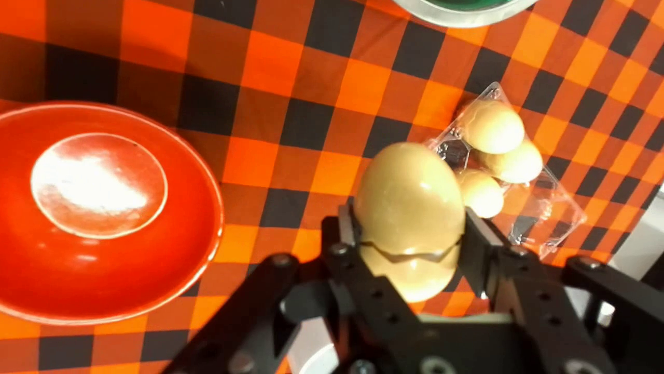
### Straight-line distance, the tan egg seen at (410, 197) to the red bowl seen at (194, 243)? A rough figure will do.
20 cm

### Would the tan egg seen at (410, 197) make it through a 3 cm-wide passage? Yes or no?
No

### How long is the tan egg seen at (410, 197) in reality? A rough figure will do.
7 cm

### Of the tan egg seen at (410, 197) and the red bowl seen at (194, 243), which lies nearer to the camera?
The tan egg

